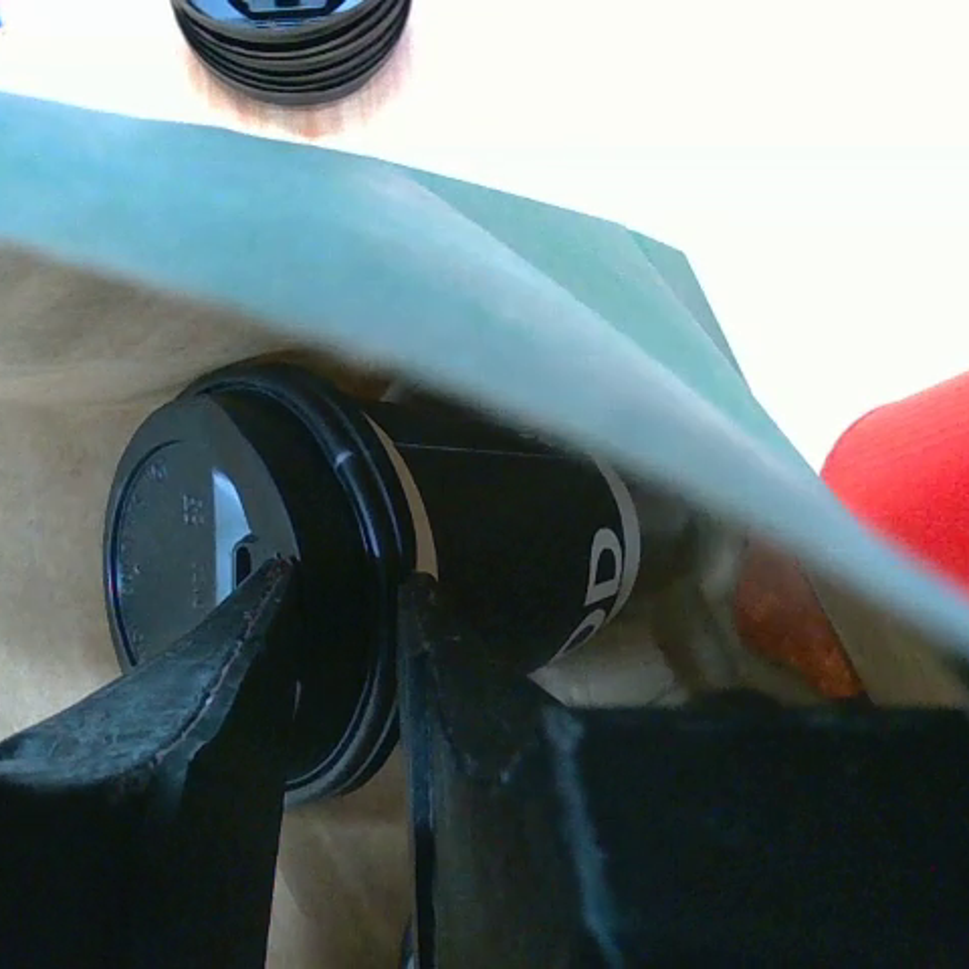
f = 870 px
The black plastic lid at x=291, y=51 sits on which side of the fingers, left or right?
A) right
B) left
B
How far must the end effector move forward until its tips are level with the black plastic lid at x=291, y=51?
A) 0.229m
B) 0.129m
A
